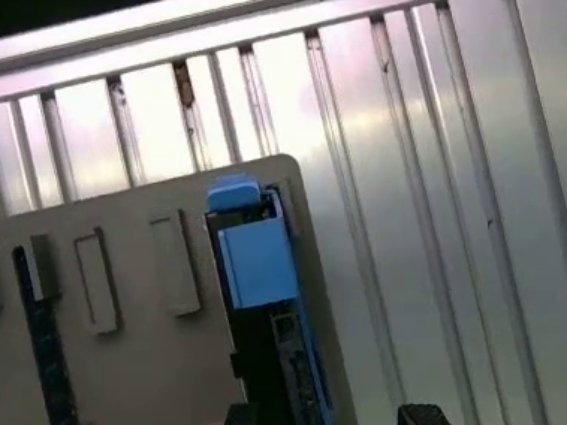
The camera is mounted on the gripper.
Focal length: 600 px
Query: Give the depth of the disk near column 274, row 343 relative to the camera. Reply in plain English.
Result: The disk near column 274, row 343 sits 0.193 m from the camera.
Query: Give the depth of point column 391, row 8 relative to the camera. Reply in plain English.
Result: Point column 391, row 8 sits 0.351 m from the camera.
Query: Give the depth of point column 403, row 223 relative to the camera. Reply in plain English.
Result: Point column 403, row 223 sits 0.350 m from the camera.
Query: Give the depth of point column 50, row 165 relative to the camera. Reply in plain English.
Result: Point column 50, row 165 sits 0.349 m from the camera.
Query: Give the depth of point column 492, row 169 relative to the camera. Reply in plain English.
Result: Point column 492, row 169 sits 0.350 m from the camera.
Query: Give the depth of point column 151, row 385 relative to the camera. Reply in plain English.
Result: Point column 151, row 385 sits 0.341 m from the camera.
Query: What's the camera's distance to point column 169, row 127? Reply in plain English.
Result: Seen from the camera, point column 169, row 127 lies at a depth of 0.350 m.
